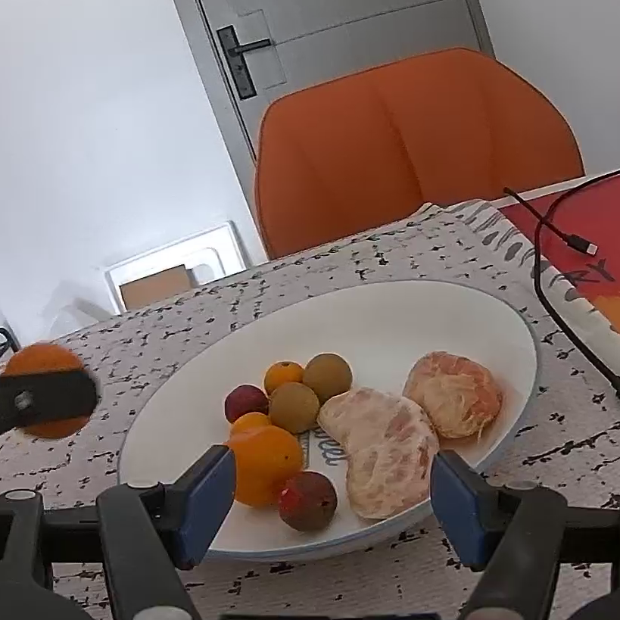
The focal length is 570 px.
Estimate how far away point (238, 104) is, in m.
1.634
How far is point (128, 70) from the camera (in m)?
1.562
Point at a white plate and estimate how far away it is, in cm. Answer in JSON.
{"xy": [383, 325], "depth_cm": 33.2}
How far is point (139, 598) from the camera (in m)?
0.060
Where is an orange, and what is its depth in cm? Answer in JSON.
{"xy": [266, 454], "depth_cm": 23.6}
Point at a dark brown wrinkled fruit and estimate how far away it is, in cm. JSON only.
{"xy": [307, 499], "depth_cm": 21.7}
